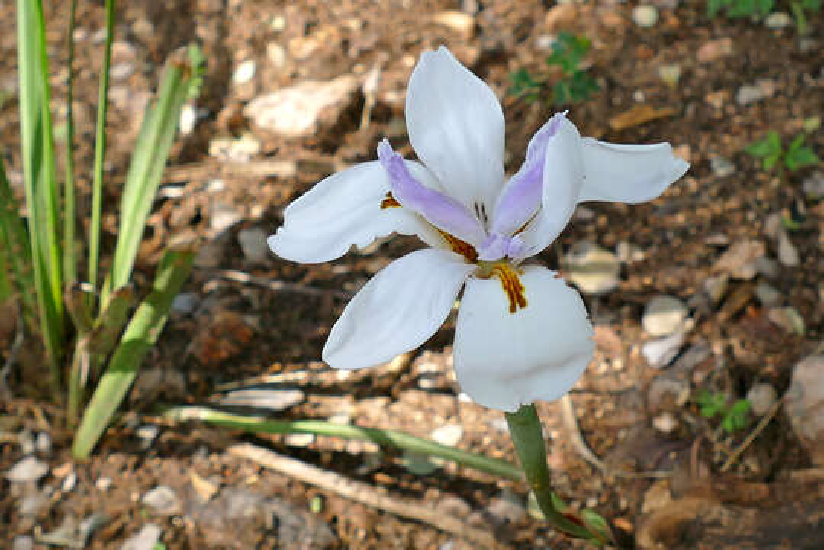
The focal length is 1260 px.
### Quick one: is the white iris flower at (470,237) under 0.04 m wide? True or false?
false

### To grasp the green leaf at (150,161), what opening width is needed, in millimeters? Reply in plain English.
The breadth of the green leaf at (150,161) is about 8 mm.

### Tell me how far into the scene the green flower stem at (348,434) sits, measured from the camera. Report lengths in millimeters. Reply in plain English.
The green flower stem at (348,434) sits 284 mm from the camera.

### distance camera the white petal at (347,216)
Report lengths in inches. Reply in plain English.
In this image, the depth of the white petal at (347,216) is roughly 9 in.

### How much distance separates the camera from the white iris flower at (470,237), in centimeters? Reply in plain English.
The distance between the lens and the white iris flower at (470,237) is 23 cm.

